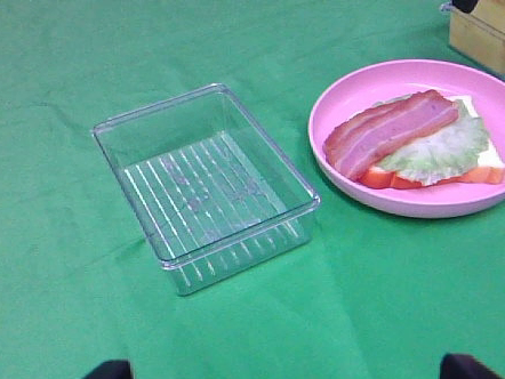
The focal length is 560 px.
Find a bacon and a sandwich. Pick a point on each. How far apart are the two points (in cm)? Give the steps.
Bacon: at (383, 128), depth ≈ 51.1 cm
Sandwich: at (421, 139), depth ≈ 50.7 cm
Gap in the image plane ≈ 3.5 cm
Depth gap = 51.1 - 50.7 = 0.4 cm
Straight-line distance = √(gap in the image plane² + depth gap²) = √(3.5² + 0.4²) = 3.5 cm
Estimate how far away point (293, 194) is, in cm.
47.1
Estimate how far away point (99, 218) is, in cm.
50.0
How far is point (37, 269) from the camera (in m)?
0.464
